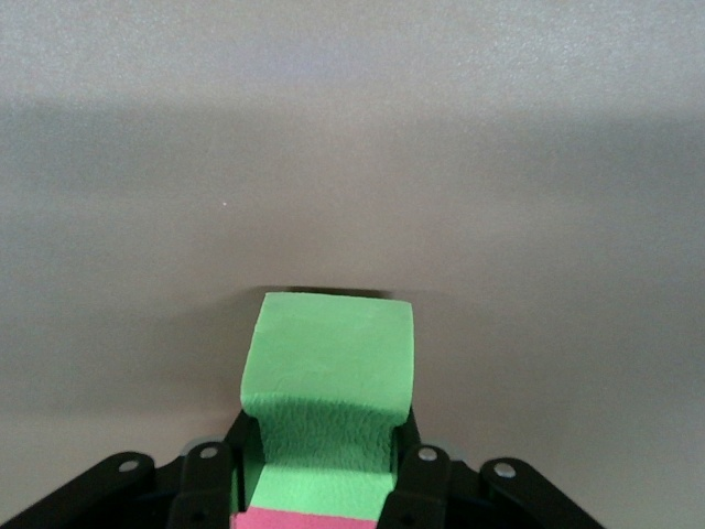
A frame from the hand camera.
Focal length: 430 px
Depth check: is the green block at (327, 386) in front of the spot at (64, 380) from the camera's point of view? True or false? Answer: True.
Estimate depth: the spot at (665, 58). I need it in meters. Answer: ~0.156 meters.
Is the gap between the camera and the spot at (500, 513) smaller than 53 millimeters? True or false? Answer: False.
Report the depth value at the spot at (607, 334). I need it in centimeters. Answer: ~20.3 centimeters.
